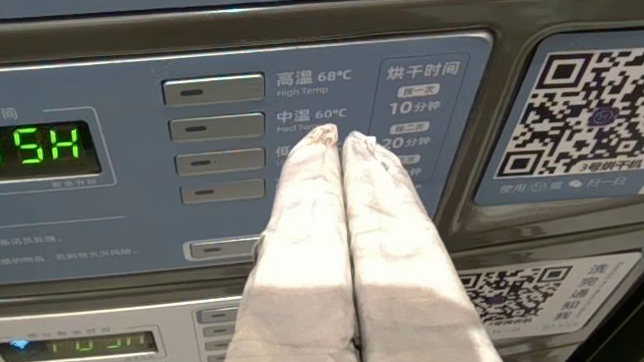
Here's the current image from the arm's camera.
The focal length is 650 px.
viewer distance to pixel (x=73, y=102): 7.0 in
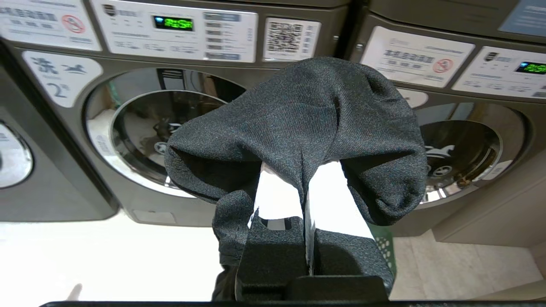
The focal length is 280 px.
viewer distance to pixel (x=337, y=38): 22.6 in
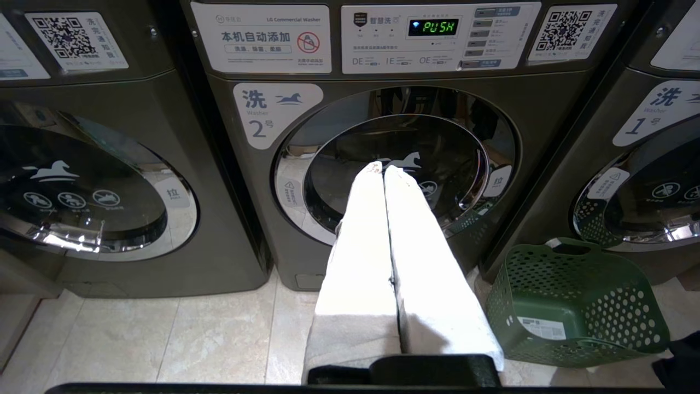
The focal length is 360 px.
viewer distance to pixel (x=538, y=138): 28.5 in
